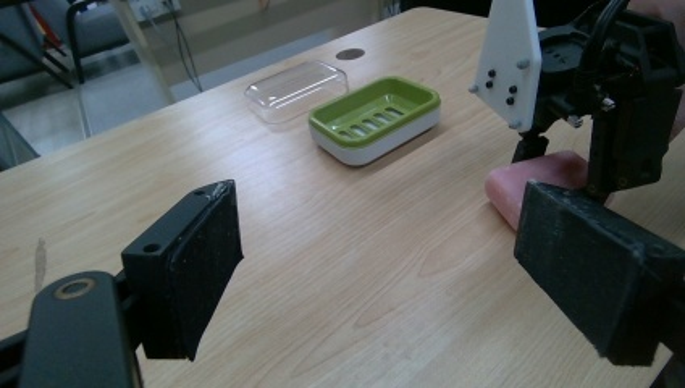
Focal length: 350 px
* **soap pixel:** x=514, y=181
